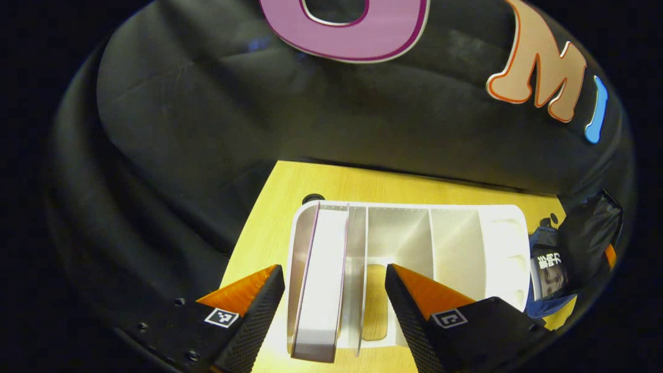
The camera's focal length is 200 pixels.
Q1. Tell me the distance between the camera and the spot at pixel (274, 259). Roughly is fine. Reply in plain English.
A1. Roughly 37 cm from the viewpoint.

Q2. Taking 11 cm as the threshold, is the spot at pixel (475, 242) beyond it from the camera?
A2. yep

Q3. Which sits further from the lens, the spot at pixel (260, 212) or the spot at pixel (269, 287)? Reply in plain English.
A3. The spot at pixel (260, 212) is the farther one.

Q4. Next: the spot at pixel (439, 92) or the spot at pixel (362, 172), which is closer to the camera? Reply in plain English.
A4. The closer one is the spot at pixel (439, 92).

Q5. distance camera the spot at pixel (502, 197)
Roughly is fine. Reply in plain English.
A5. Estimated at 46 cm.

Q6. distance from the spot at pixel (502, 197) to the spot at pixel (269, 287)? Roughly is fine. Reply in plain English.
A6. About 67 cm apart.

